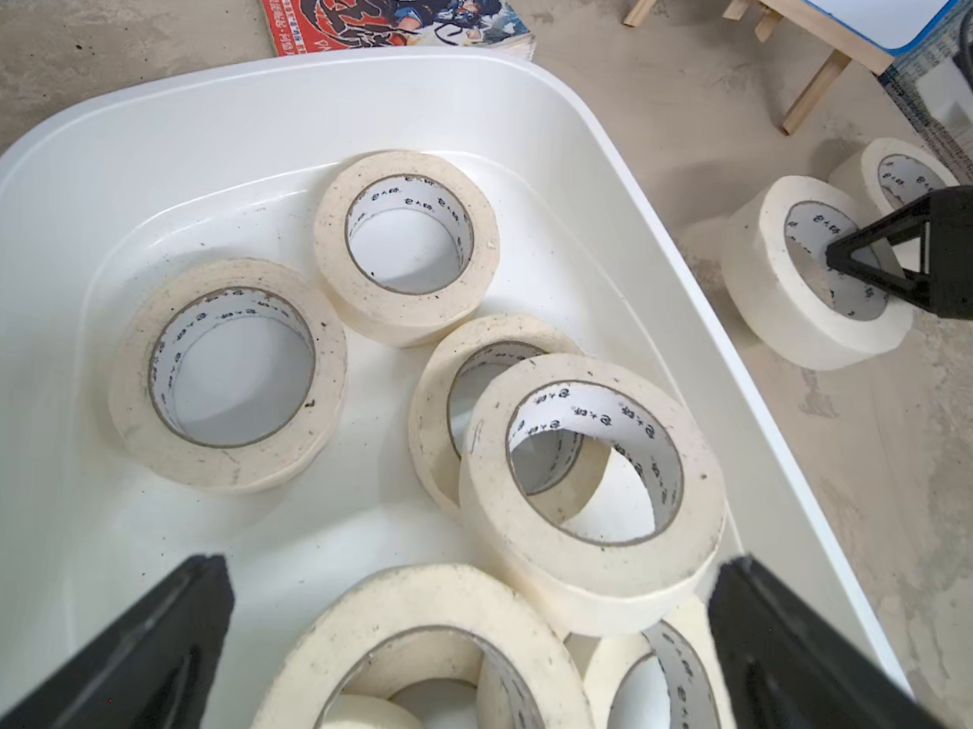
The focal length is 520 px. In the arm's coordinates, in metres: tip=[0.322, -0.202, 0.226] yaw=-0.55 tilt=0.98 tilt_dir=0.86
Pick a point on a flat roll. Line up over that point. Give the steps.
Flat roll: at (425, 609)
Going straight down, the gripper lands at: (416, 584)
Error right in the picture: about 0.003 m
Error up in the picture: about -0.007 m
Picture right, in the arm's axes = (cos(yaw), sin(yaw)) = (cos(-0.55), sin(-0.55)) = (0.853, -0.523)
Picture up, in the arm's axes = (-sin(yaw), cos(yaw)) = (0.523, 0.853)
Move = error right * picture right + error up * picture up = 0.003 * (0.853, -0.523) + (-0.007) * (0.523, 0.853) = (-0.001, -0.008) m
New position = tip + move = (0.322, -0.202) + (-0.001, -0.008) = (0.321, -0.210) m
Length of the move = sqrt((-0.001)^2 + (-0.008)^2) = 0.008 m
Lined up to begin with (within 0.02 m)? 0.008 < 0.02, so yes
